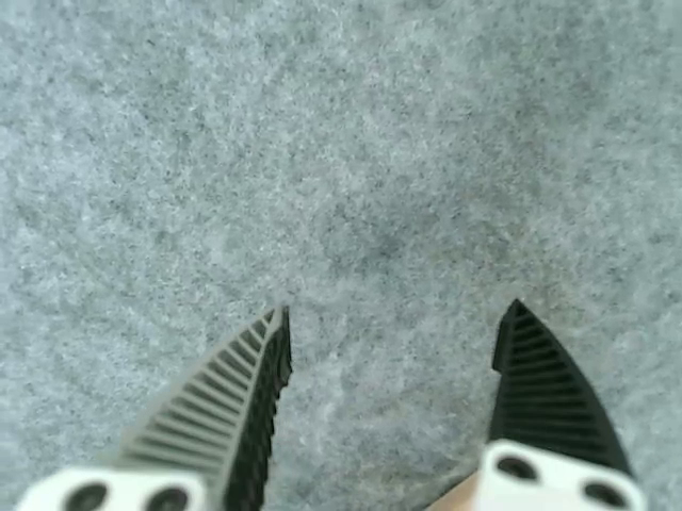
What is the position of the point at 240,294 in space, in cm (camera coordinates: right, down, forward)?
(-3.6, 1.4, 17.4)

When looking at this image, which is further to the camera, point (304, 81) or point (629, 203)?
point (629, 203)

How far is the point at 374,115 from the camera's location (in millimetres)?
162

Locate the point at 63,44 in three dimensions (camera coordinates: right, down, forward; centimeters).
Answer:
(-8.2, -6.3, 14.2)

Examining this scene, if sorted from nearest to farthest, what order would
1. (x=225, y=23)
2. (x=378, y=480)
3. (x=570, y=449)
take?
1. (x=570, y=449)
2. (x=225, y=23)
3. (x=378, y=480)

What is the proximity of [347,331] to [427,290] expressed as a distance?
35mm

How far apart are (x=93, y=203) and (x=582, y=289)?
185 mm

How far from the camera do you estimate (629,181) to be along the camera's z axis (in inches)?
7.24

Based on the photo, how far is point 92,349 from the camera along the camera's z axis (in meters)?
0.17

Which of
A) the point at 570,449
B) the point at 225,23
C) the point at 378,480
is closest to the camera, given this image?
the point at 570,449

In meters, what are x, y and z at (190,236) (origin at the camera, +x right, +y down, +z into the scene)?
(-0.051, -0.007, 0.165)

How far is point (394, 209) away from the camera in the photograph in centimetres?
17.3

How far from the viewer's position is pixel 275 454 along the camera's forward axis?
0.20 metres

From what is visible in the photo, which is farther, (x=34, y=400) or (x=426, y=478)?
(x=426, y=478)

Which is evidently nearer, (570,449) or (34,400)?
(570,449)

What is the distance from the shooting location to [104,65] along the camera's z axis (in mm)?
146

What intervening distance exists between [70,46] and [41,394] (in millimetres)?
120

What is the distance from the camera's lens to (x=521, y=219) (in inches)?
7.16

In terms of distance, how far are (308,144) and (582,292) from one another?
0.12 metres

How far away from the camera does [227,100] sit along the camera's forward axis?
0.15m

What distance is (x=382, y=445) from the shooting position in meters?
0.20

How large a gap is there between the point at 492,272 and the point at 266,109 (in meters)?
0.10

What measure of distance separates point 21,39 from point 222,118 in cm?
6.0
